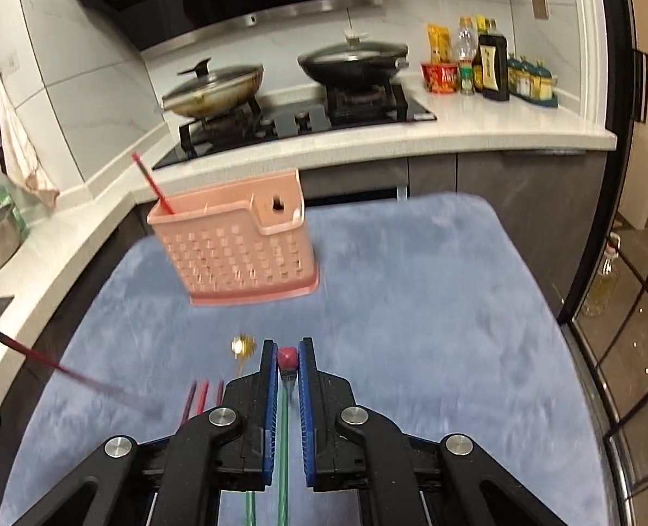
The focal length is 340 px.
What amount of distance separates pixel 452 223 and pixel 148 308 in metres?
0.493

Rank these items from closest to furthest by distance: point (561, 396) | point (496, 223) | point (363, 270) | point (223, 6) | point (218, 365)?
point (561, 396) → point (218, 365) → point (363, 270) → point (496, 223) → point (223, 6)

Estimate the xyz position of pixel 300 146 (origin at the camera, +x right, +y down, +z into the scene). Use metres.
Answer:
(-0.048, -0.261, 0.724)

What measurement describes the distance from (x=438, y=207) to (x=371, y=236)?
5.44 inches

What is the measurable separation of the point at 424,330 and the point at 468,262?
0.134m

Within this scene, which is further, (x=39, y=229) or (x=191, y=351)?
(x=39, y=229)

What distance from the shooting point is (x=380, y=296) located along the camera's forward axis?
415 mm

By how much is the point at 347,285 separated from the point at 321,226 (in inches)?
5.94

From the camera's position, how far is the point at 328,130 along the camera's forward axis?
0.773m

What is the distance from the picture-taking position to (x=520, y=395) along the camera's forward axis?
0.278 metres

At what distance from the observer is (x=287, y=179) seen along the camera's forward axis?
15.64 inches

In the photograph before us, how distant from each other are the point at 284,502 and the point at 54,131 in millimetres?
952

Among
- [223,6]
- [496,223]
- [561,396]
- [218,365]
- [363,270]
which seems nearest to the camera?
[561,396]

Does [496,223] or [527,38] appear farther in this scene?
[527,38]

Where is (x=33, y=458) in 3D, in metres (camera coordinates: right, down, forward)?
(-0.378, 0.264, 0.261)

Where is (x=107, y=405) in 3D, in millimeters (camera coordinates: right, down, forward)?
(-267, 181, 332)

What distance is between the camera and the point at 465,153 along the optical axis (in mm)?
705

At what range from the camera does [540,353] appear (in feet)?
1.010

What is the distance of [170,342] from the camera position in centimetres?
40.6

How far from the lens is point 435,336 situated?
0.356 metres

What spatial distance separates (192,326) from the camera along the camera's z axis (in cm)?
42.3

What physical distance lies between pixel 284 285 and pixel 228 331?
94 mm

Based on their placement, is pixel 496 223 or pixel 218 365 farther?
pixel 496 223
